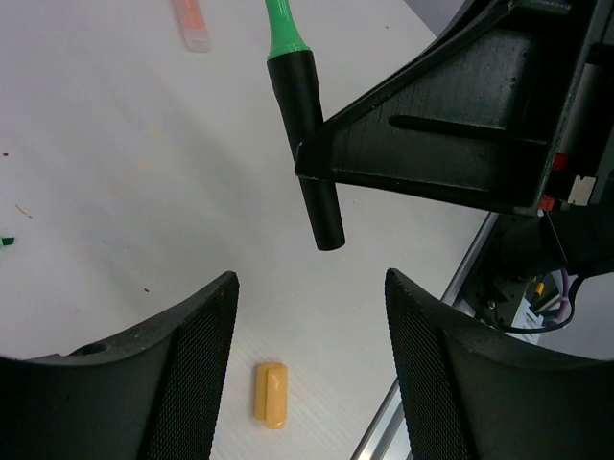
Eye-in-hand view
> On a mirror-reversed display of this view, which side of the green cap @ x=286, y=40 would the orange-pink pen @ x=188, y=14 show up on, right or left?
right
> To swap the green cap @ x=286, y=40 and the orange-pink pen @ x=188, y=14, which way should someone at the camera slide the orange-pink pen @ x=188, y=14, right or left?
right
